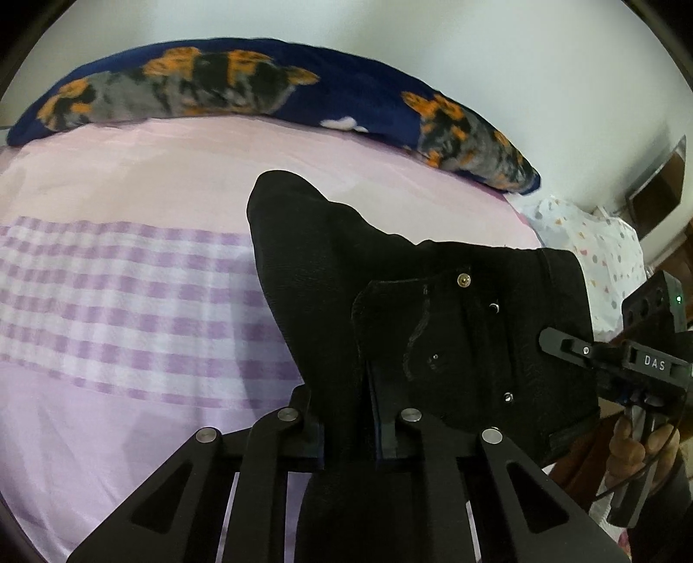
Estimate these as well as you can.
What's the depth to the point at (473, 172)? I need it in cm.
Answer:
45.5 cm
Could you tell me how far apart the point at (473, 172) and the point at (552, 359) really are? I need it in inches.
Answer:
17.1 in
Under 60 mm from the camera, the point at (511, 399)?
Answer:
no
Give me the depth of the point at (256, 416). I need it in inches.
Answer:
5.8 in
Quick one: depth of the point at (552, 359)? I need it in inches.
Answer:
5.8 in
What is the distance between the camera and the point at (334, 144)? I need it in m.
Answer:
0.336 m
